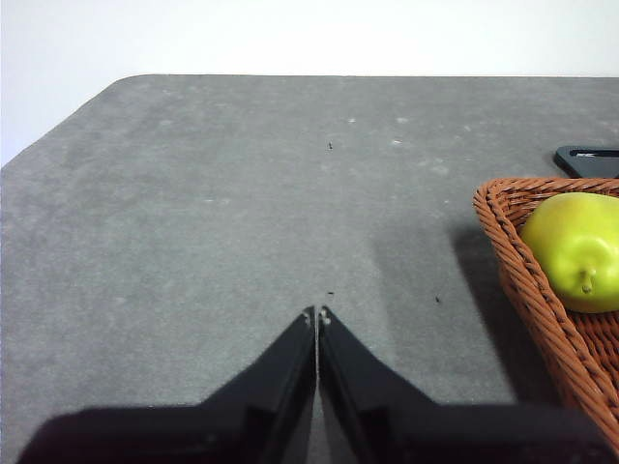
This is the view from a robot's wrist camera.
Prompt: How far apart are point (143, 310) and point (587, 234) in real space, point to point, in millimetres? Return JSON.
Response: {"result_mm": 268}

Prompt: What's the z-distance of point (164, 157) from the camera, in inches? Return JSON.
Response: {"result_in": 19.0}

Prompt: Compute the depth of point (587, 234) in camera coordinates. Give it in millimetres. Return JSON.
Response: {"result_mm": 233}

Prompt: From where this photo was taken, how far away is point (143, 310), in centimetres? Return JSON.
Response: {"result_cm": 29.1}

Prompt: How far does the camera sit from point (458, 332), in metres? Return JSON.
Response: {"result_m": 0.277}

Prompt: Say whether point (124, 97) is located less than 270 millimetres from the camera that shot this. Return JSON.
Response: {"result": false}

